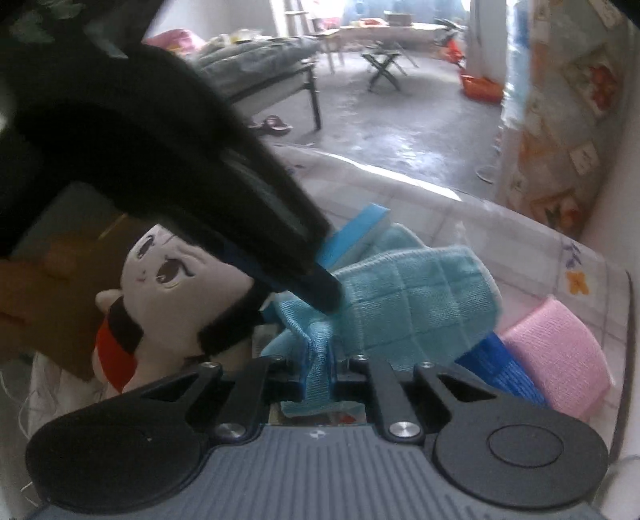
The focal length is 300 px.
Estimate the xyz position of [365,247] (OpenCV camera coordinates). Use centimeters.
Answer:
(3.4, -1.9, 21.9)

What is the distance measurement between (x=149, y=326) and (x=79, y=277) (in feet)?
0.42

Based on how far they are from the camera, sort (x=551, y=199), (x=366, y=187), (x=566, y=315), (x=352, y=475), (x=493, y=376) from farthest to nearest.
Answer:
(x=551, y=199) > (x=366, y=187) > (x=566, y=315) > (x=493, y=376) > (x=352, y=475)

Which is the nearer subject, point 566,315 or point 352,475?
point 352,475

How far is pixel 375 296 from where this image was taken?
0.539 feet

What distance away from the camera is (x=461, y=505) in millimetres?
33

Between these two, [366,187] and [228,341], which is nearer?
[228,341]

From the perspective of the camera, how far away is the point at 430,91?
5.554 ft

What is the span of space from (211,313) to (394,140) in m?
1.32

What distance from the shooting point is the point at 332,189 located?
376 mm

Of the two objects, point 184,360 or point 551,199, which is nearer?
point 184,360

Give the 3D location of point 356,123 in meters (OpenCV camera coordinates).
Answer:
(0.193, -0.789, 1.434)

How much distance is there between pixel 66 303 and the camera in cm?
22.1

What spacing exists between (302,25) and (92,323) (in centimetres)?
329.2

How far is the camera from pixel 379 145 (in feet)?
4.09

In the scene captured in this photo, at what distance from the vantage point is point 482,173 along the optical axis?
1019 mm

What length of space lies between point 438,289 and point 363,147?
123.9 cm

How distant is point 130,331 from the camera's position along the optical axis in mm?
193

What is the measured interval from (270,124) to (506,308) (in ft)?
5.24

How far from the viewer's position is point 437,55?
2.40m

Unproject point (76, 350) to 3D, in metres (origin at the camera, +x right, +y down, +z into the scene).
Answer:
(-0.270, 0.085, 0.242)

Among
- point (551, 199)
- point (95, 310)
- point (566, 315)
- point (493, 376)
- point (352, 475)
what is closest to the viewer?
point (352, 475)

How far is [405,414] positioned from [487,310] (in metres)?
0.12
